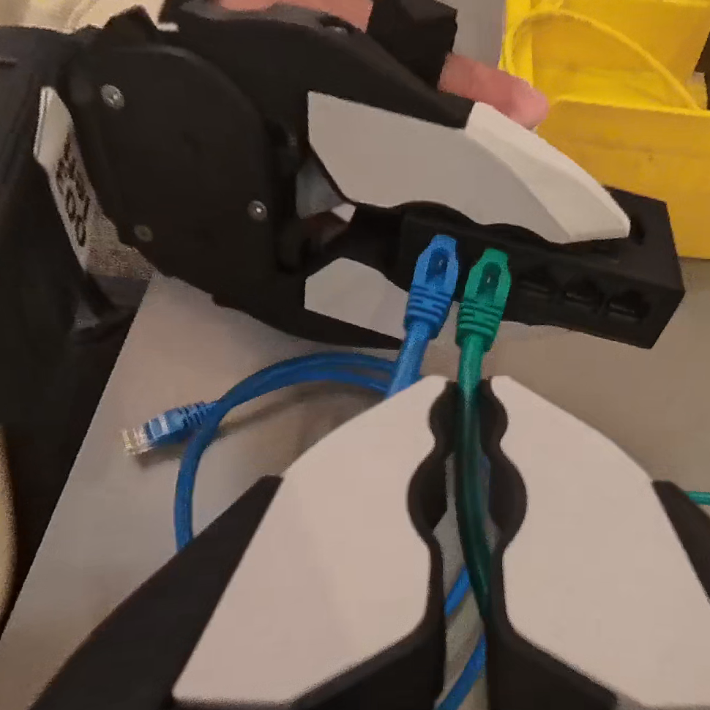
The offset in depth of the spot at <535, 379> relative to the spot at <85, 622> is 0.05 m.
Checking the spot at <344, 677> against the spot at <479, 681>, the farther from the camera turns out to be the spot at <479, 681>.
The spot at <341, 150> appears at a camera distance of 0.17 m.
In camera coordinates, the spot at <238, 125> has a depth of 0.17 m.
The camera sees the spot at <497, 200> at a depth of 0.16 m.
